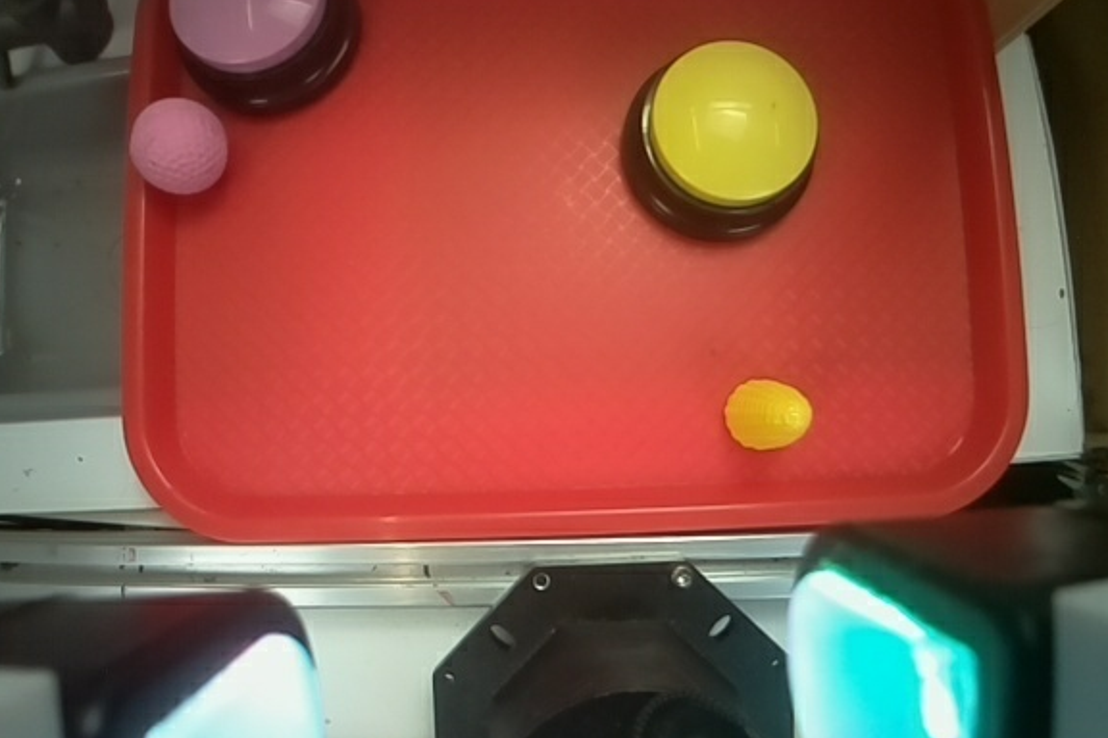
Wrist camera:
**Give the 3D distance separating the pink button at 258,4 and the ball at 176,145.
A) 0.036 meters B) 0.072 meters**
B

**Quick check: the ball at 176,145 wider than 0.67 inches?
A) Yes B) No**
A

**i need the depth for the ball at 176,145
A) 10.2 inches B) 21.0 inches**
A

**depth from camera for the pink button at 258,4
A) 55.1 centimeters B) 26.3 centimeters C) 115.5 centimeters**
B

